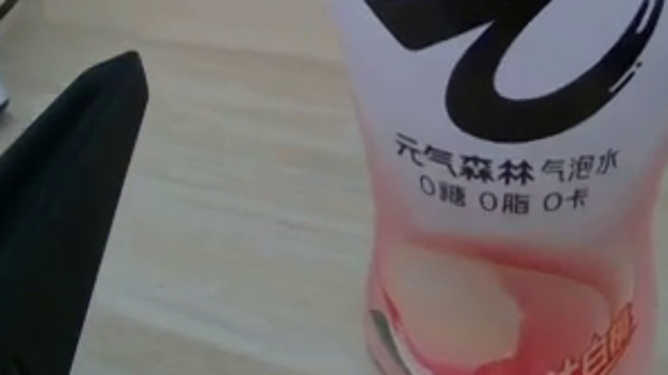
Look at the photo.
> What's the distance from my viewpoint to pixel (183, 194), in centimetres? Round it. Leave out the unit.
25
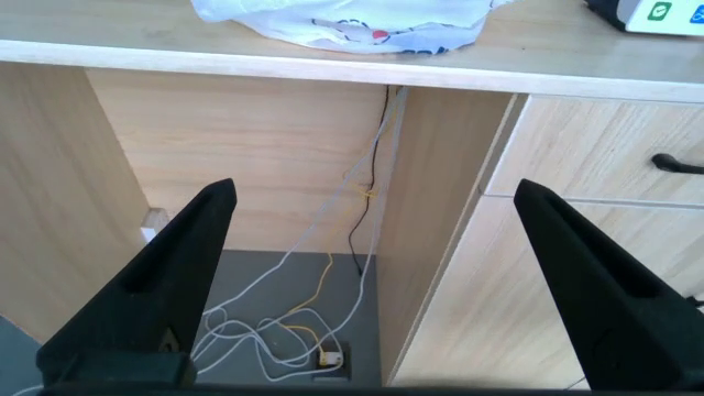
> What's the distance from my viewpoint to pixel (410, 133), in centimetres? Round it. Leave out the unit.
72
